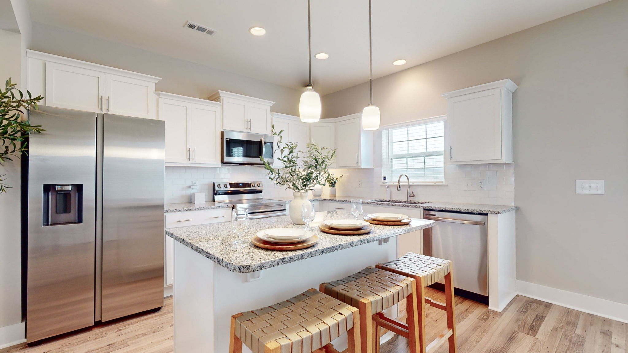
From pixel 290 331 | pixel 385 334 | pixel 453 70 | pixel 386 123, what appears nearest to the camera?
pixel 290 331

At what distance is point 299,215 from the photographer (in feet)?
5.82

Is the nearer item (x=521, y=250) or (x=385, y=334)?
(x=385, y=334)

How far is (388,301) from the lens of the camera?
1409 millimetres

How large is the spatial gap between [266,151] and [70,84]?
2.22 meters

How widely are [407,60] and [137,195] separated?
346 cm

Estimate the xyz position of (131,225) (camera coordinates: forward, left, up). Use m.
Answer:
(2.50, 1.62, -0.43)

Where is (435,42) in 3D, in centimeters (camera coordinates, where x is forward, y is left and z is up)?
(318, -137, 152)

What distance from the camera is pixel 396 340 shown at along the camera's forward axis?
2.14 meters

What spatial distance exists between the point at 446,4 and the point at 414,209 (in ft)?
6.62

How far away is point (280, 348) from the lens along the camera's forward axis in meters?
0.97

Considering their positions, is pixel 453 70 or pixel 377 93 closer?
pixel 453 70

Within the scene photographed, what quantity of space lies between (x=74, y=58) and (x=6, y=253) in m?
2.01

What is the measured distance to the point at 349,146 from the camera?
441cm

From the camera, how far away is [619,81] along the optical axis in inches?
95.5

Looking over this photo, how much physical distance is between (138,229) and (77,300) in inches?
26.4

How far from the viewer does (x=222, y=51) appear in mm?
3438

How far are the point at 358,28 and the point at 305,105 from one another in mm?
1619

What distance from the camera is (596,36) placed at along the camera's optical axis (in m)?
2.54

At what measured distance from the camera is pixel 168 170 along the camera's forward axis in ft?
11.5

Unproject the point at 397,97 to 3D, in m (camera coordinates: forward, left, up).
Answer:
(4.06, -1.21, 1.13)

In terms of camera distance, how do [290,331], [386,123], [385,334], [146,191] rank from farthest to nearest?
[386,123] > [146,191] > [385,334] > [290,331]
